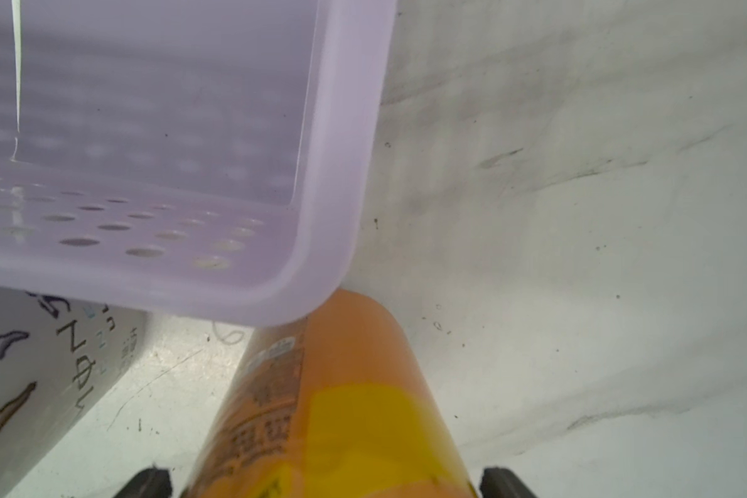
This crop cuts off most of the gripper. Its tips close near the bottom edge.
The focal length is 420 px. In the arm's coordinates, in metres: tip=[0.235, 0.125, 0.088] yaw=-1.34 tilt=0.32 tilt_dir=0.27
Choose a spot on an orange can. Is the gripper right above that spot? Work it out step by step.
Orange can: at (346, 448)
Spot straight below the gripper: (330, 356)
Error right in the image ≈ 0.003 m
Error up in the image ≈ 0.021 m, after correcting for the viewing angle (in raw pixels, the point is below the landing spot)
Image right, in the arm's axes = (cos(yaw), sin(yaw)) = (cos(-1.34), sin(-1.34)) = (0.229, -0.973)
Image up, in the arm's axes = (-sin(yaw), cos(yaw)) = (0.973, 0.229)
Move = error right × image right + error up × image up = 0.003 × (0.229, -0.973) + 0.021 × (0.973, 0.229) = (0.021, 0.002) m
Goal = tip + move = (0.235, 0.125) + (0.021, 0.002) = (0.256, 0.127) m
Distance to move = √(0.021² + 0.002²) = 0.021 m
Lined up (within 0.02 m)? 0.021 ≥ 0.02, so no
